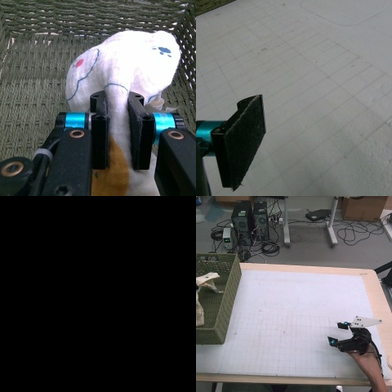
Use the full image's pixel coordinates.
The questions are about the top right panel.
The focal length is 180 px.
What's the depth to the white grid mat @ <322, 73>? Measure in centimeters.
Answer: 20.1
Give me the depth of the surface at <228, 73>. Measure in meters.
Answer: 0.237
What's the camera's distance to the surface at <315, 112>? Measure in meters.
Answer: 0.169
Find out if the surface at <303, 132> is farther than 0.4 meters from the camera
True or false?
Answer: false
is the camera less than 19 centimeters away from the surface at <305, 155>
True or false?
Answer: true
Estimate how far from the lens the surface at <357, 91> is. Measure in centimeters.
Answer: 17.5
